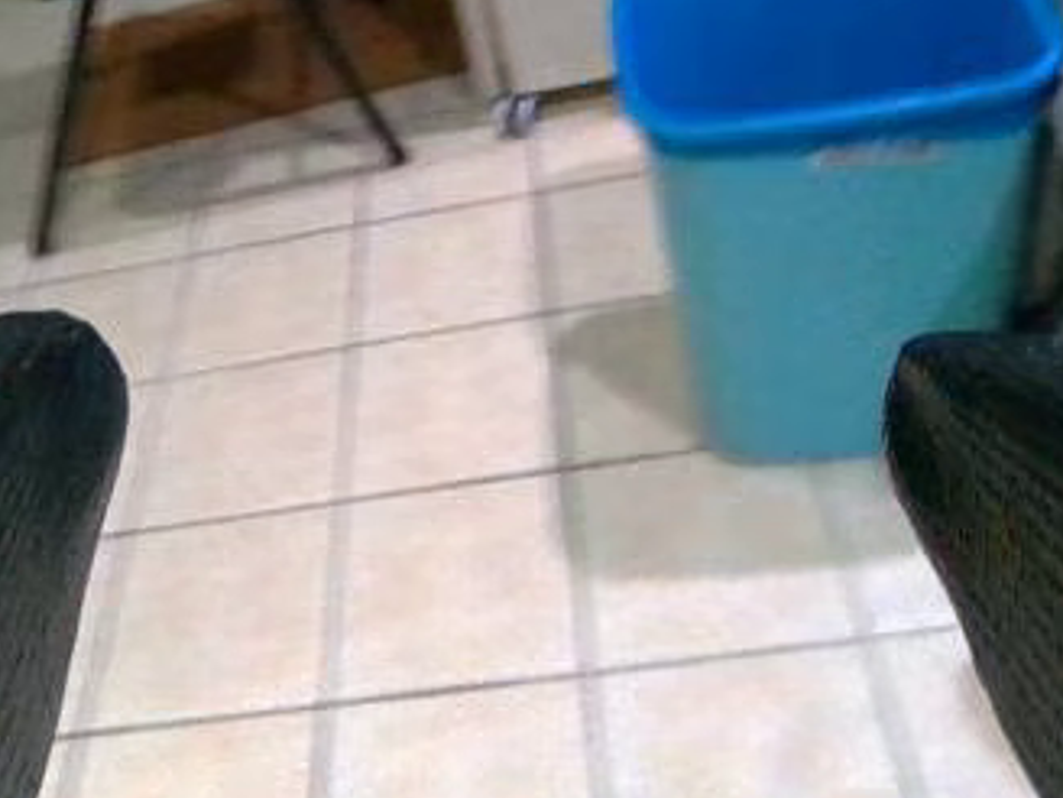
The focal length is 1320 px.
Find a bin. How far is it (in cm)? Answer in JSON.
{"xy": [853, 150], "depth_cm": 80.2}
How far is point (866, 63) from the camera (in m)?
1.033
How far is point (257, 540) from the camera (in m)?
1.098
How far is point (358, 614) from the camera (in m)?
1.014
